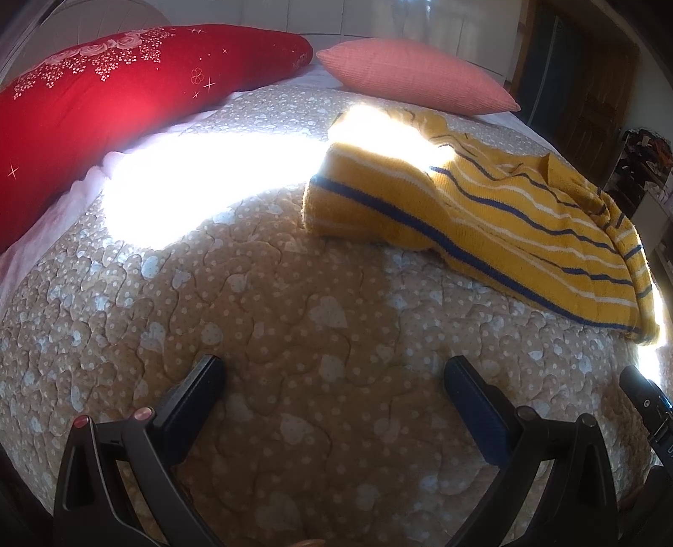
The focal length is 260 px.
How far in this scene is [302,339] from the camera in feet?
0.377

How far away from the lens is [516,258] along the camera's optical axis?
12.1 centimetres

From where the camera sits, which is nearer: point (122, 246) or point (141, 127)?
point (122, 246)

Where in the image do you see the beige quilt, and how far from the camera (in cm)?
(260, 303), 12.5 cm

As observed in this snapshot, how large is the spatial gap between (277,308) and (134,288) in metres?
0.091

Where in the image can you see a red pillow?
(104, 113)

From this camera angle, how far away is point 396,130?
17.1cm

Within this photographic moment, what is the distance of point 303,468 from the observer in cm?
7.8

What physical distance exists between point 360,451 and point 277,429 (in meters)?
0.034

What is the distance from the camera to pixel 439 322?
4.97 inches

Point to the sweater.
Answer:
(498, 226)

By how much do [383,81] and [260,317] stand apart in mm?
515

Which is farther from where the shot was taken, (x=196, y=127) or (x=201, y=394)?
(x=196, y=127)

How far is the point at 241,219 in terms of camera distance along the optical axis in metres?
0.165

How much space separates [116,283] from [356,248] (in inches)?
6.06

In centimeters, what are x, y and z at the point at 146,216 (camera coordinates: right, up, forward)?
(-14.9, 4.6, 16.1)

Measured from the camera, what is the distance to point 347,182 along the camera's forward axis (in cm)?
12.7

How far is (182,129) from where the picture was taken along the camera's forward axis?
11.59 inches

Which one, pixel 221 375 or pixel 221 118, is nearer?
pixel 221 375

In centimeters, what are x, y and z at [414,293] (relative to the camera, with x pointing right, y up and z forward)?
(4.2, -1.1, 13.7)
